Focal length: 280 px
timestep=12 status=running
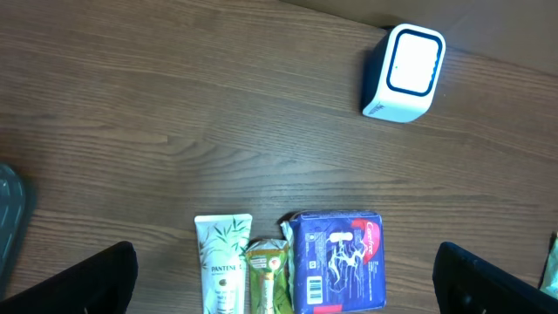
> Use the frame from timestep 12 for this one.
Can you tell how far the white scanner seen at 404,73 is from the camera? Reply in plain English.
The distance between the lens and the white scanner seen at 404,73 is 40.3 centimetres.
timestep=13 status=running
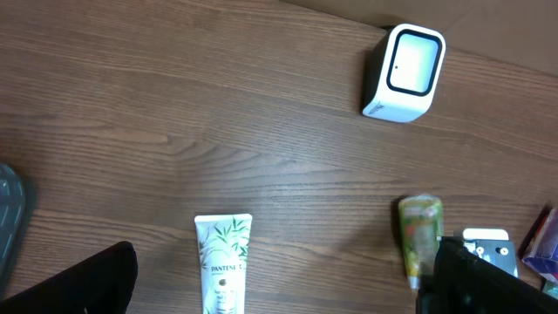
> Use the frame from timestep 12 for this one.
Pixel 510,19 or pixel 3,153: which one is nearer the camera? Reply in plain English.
Of the two, pixel 510,19 and pixel 3,153, the one nearest the camera is pixel 3,153.
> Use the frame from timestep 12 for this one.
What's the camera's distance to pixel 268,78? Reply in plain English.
Pixel 268,78 lies at roughly 44.0 centimetres from the camera.
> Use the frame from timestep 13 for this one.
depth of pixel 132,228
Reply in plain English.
The distance from the camera to pixel 132,228 is 37.1 centimetres.
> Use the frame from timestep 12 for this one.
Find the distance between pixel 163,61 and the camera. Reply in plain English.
The depth of pixel 163,61 is 41.2 centimetres.
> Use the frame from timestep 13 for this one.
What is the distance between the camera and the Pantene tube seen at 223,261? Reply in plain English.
From the lens, the Pantene tube seen at 223,261 is about 36.7 centimetres away.
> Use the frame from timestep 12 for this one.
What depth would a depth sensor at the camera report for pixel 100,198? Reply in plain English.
The depth of pixel 100,198 is 37.1 centimetres.
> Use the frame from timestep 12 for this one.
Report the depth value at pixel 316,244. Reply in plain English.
Looking through the camera, pixel 316,244 is about 36.0 centimetres away.
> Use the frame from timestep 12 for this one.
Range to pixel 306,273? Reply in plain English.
Along the camera's viewing axis, pixel 306,273 is 35.6 centimetres out.
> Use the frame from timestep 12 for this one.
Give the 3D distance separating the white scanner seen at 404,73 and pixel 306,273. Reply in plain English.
The straight-line distance between the white scanner seen at 404,73 and pixel 306,273 is 30.6 centimetres.
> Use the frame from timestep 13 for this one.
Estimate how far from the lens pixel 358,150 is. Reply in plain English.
The camera sees pixel 358,150 at a depth of 44.9 centimetres.
